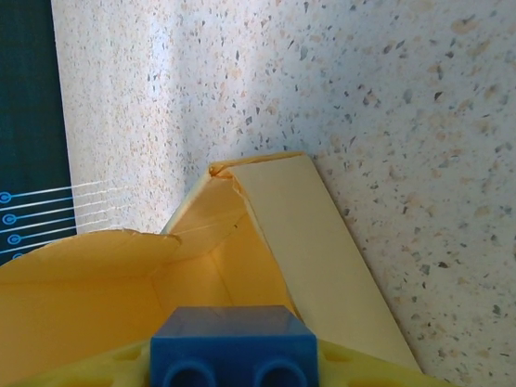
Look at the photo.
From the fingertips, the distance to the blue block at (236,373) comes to 28mm.
